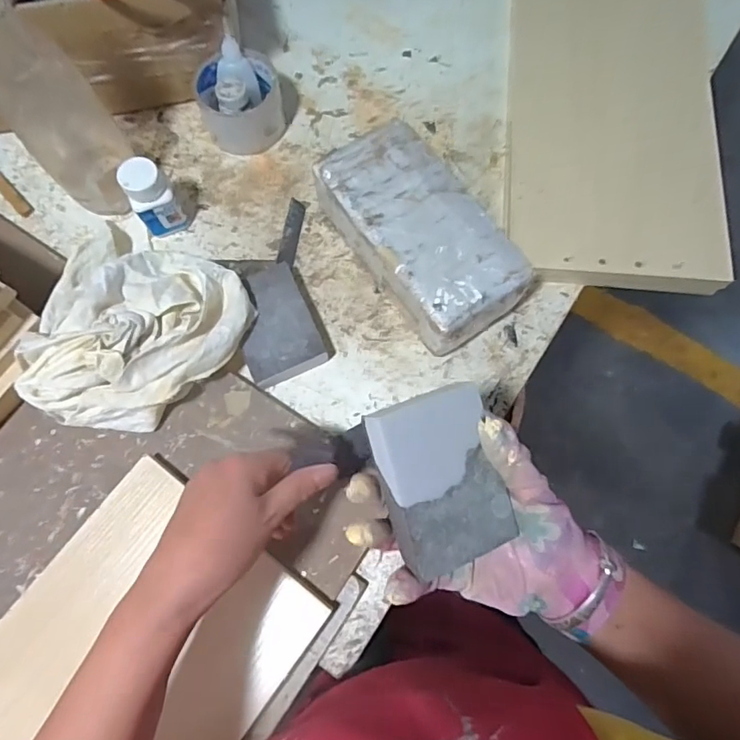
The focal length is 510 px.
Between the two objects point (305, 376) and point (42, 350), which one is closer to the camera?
point (42, 350)

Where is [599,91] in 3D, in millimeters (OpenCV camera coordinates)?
(237, -288, 530)

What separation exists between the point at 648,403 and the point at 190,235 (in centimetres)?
123.3

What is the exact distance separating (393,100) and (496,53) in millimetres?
138

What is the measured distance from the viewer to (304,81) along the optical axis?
58.2 cm

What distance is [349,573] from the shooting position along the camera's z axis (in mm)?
414

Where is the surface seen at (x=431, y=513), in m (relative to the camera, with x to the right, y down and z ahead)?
(0.035, 0.082, 0.292)

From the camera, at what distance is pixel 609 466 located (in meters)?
1.389

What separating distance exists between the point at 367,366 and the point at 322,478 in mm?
153

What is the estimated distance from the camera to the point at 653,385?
4.381 ft

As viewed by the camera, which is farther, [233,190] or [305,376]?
[233,190]

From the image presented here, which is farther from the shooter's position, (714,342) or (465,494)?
(714,342)

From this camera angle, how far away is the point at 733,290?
162.8cm

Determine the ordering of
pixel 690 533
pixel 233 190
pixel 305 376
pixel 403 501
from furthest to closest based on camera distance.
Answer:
pixel 690 533, pixel 233 190, pixel 305 376, pixel 403 501

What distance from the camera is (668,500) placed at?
1.267 m

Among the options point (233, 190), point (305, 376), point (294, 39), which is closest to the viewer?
point (305, 376)

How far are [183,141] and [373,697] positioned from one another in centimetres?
55.2

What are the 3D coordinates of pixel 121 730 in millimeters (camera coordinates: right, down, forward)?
(-120, 175, 249)

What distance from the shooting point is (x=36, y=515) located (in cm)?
43.2

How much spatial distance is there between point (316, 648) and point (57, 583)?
0.680 ft

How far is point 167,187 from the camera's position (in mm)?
478

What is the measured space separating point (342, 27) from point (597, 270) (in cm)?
41.6

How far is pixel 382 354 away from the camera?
18.98 inches
